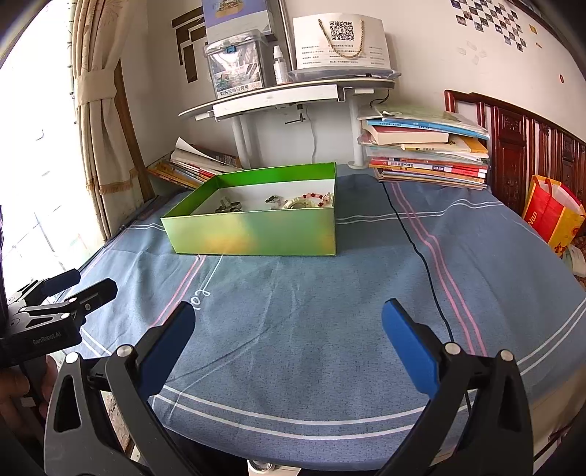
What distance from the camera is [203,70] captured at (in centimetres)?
55.7

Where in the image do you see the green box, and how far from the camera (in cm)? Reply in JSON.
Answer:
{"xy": [256, 234], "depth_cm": 30.5}

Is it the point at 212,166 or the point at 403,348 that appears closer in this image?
the point at 403,348

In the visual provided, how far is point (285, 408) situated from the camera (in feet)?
0.48

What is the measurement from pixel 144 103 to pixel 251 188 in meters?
0.54

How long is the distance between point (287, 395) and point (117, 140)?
67.2cm

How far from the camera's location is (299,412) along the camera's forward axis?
143 millimetres

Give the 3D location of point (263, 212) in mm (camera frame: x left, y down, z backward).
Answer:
(33, -32, -283)

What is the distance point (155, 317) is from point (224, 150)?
628 millimetres

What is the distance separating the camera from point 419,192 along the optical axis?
16.31 inches

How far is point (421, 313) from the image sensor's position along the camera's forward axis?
7.84 inches

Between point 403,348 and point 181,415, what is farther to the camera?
point 181,415

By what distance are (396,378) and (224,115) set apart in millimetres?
491

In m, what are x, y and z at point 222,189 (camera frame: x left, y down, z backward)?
(0.158, -0.114, -0.502)

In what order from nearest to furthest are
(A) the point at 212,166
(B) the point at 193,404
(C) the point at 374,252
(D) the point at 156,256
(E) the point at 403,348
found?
1. (E) the point at 403,348
2. (B) the point at 193,404
3. (C) the point at 374,252
4. (D) the point at 156,256
5. (A) the point at 212,166

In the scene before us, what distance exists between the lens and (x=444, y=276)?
0.23 meters

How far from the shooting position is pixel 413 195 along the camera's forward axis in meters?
0.41

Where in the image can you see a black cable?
(414, 248)

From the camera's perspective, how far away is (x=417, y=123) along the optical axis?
0.36 m
